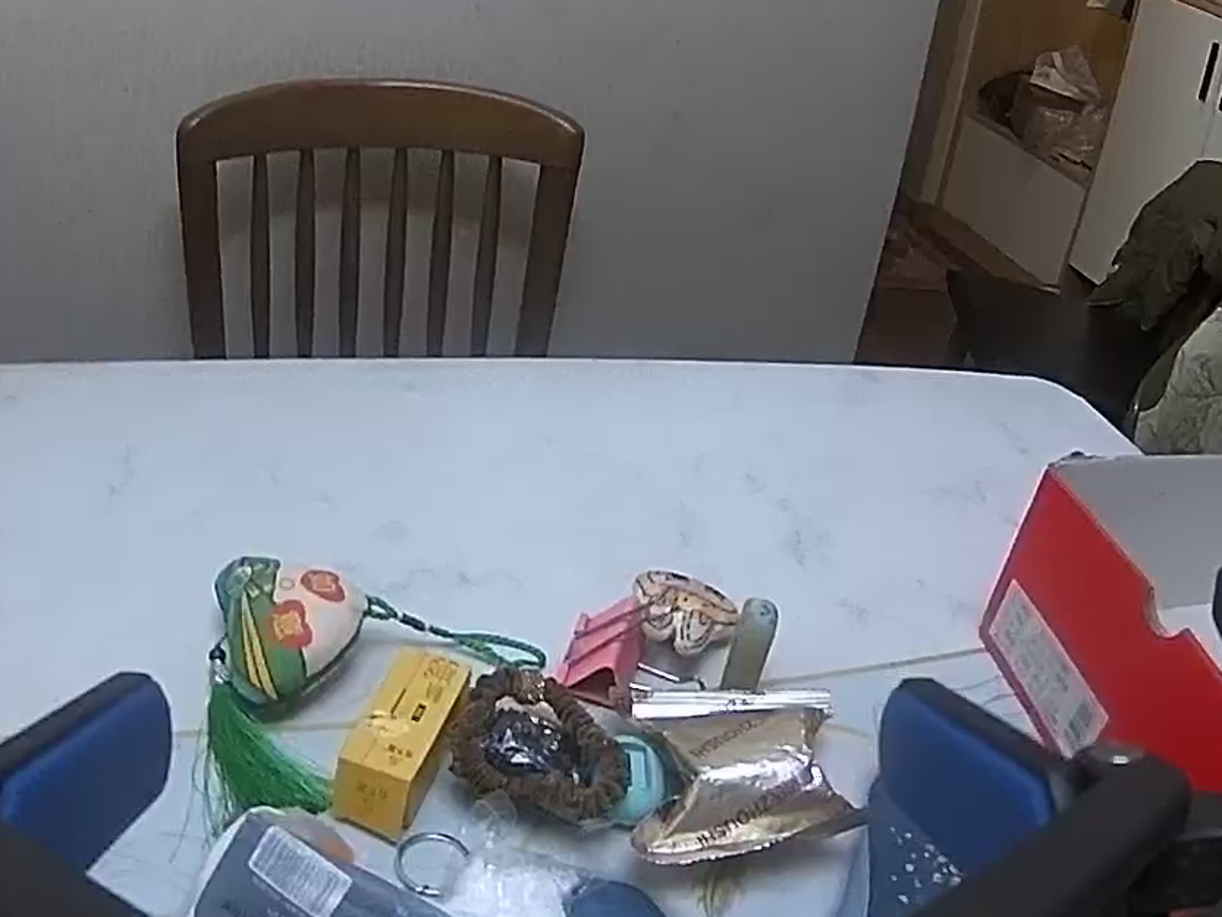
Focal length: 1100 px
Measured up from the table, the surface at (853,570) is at 0.0cm.
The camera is 35.8cm above the table.
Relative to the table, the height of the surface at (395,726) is 3.1cm.
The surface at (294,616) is 3.8cm above the table.
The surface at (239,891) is 4.7cm above the table.
